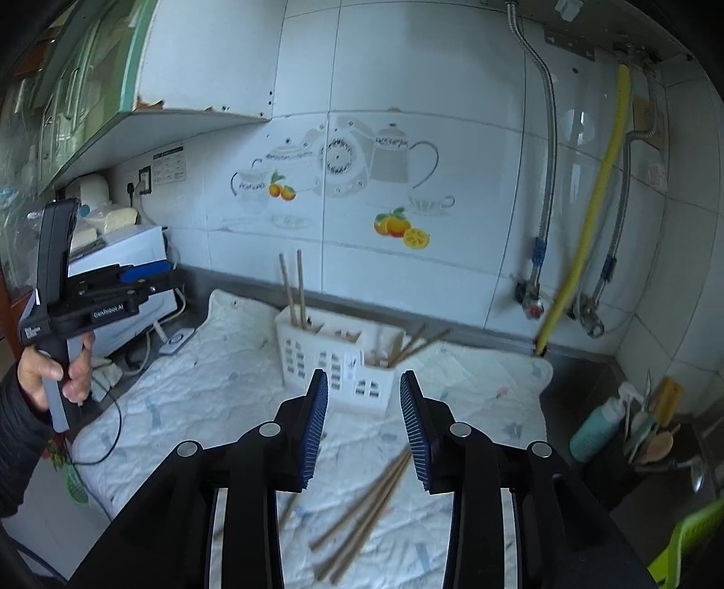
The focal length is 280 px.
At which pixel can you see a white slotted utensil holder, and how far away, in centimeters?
(335, 362), 40.1 centimeters

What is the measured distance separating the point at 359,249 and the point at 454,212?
185 millimetres

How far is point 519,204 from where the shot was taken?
37.6cm

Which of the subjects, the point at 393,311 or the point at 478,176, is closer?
the point at 478,176

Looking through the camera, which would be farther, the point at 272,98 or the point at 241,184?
the point at 241,184

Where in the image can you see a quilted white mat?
(217,407)

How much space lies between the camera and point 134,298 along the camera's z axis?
165mm

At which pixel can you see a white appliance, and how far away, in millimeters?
[142, 245], 505 millimeters

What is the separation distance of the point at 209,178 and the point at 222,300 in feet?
0.985

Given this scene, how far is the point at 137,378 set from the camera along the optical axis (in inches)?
17.44

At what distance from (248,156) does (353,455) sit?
58.6cm

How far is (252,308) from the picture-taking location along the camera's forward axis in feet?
1.981

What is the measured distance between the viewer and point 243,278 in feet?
2.030

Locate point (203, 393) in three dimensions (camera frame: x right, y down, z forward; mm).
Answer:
(-289, 157, 433)

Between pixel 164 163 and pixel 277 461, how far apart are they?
0.843 meters

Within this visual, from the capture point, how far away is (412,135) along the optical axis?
38.3 centimetres

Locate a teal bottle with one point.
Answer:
[597, 426]

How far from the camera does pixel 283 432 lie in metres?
0.075

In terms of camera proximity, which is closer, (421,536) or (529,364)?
(421,536)

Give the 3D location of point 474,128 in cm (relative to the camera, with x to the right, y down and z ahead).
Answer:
(17.9, -28.3, 34.6)

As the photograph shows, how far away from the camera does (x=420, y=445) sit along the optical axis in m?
0.079
